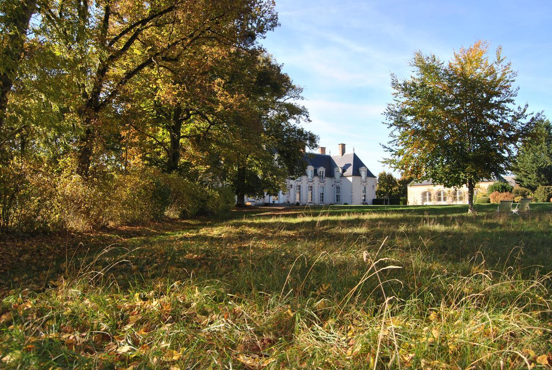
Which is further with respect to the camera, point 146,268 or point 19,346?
point 146,268

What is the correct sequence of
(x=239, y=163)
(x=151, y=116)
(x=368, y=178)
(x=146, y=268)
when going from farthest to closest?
(x=368, y=178) > (x=239, y=163) > (x=151, y=116) > (x=146, y=268)

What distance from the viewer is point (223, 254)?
5.73m

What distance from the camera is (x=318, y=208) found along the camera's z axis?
20.2 meters

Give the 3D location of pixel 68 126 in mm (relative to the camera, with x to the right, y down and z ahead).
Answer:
(-4761, -1338, 8477)

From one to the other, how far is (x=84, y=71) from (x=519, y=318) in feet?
31.3

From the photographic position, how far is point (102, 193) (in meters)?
9.92

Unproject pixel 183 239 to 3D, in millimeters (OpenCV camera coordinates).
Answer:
(-2055, 1201, 8156)

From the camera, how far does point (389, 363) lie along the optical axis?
85.7 inches

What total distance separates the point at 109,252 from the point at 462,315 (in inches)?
218

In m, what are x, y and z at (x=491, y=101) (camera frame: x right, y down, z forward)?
(8.64, -3.37, 14.80)

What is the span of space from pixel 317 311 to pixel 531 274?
2968mm

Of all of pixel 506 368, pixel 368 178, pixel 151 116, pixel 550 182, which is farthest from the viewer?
pixel 368 178

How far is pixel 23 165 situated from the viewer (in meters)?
8.16

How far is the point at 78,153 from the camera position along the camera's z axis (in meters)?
9.84

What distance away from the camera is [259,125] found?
16.7 metres

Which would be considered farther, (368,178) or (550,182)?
(368,178)

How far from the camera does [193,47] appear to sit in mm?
12891

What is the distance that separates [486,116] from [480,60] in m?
2.49

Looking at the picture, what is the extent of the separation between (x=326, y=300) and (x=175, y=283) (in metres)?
1.52

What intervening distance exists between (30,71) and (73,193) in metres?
3.12

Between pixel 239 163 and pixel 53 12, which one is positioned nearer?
pixel 53 12

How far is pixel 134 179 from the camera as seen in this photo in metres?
11.7
